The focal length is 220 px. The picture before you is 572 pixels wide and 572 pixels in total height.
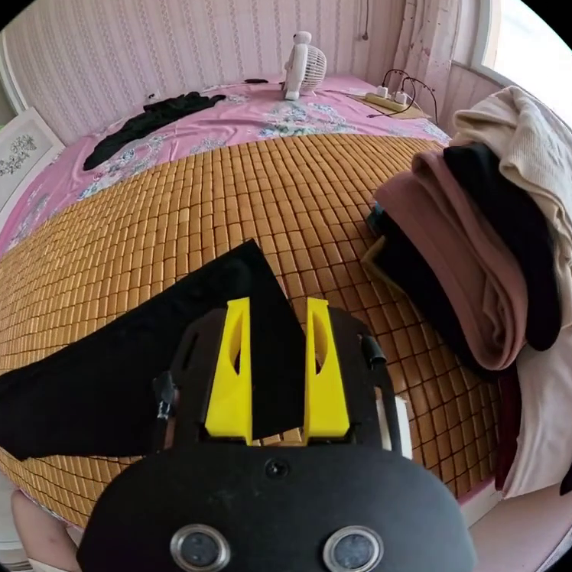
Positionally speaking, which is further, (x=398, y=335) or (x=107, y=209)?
(x=107, y=209)

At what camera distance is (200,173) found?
48.1 cm

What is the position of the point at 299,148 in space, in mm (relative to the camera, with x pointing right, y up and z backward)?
(39, 375, -523)

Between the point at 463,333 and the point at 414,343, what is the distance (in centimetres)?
8.8

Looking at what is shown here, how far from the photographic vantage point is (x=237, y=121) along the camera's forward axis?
642 mm

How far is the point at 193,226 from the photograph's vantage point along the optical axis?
1.286ft

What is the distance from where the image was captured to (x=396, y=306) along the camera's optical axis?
1.000 feet

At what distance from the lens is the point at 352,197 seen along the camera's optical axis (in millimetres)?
421

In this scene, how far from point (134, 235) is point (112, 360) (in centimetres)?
26.7

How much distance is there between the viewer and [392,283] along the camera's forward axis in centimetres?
31.2

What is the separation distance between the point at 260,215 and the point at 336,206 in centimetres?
15.0

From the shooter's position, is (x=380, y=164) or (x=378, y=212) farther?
(x=380, y=164)

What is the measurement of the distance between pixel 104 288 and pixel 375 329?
0.495 meters

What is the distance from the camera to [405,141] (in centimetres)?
58.8

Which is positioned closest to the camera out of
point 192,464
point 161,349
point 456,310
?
point 192,464

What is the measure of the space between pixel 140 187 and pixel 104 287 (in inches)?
12.33

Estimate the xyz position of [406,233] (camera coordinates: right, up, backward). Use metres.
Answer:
(0.142, 0.063, -0.228)

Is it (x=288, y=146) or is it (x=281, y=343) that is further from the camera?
(x=288, y=146)

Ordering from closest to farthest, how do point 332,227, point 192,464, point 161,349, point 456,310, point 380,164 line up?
point 192,464 < point 456,310 < point 161,349 < point 332,227 < point 380,164

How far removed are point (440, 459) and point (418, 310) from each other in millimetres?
232

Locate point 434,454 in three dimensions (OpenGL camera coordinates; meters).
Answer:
(0.215, -0.232, -0.201)

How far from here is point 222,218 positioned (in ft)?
1.304

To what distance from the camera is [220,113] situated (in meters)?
0.700
